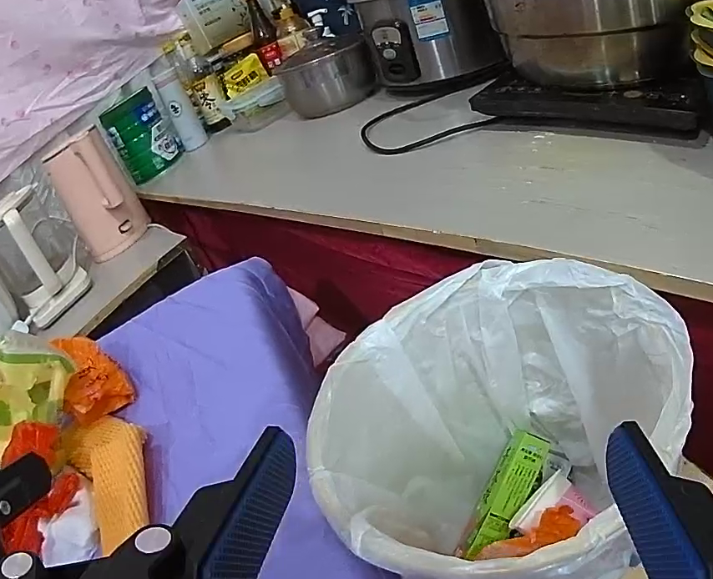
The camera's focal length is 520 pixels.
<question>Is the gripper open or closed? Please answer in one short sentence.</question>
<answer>The gripper is open.</answer>
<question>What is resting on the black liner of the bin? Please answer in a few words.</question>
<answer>The liner is white, holding discarded items.</answer>
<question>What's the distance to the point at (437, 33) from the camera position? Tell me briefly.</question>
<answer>69.7 cm from the camera.</answer>
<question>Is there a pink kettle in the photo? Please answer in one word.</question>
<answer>Yes</answer>
